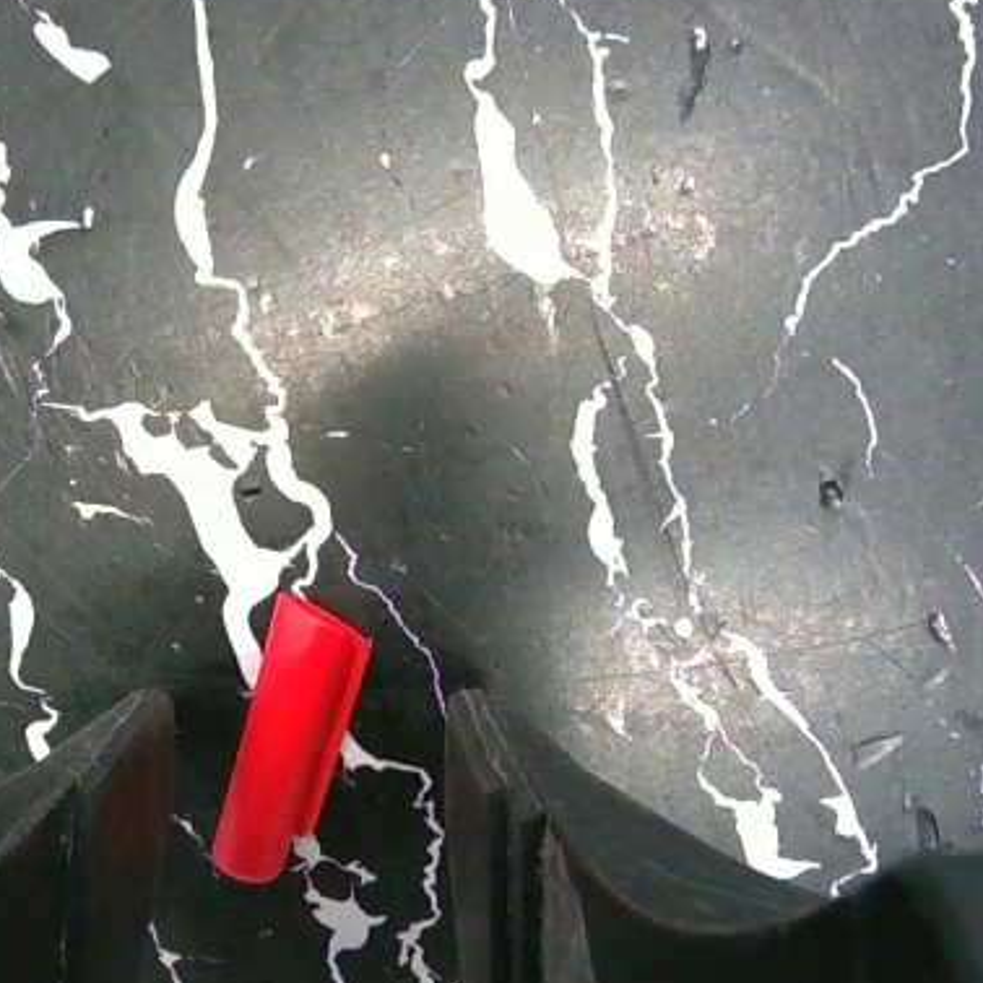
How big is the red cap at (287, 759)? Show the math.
Physical size ≈ 4.1 cm
Edge pixels: (256, 881), (326, 612)
Size in pixels = √((326 − 256)² + (881 − 612)²) = 278 px
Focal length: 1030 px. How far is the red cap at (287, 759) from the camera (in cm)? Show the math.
Depth = focal length × physical size ÷ size in pixels = 1030 × 4.1 ÷ 278 = 15.2 cm
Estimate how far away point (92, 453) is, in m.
0.148
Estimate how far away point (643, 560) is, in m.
0.147
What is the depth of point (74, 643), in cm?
15.3
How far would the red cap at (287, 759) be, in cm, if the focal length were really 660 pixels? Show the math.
Depth = focal length × physical size ÷ size in pixels = 660 × 4.1 ÷ 278 = 9.7 cm
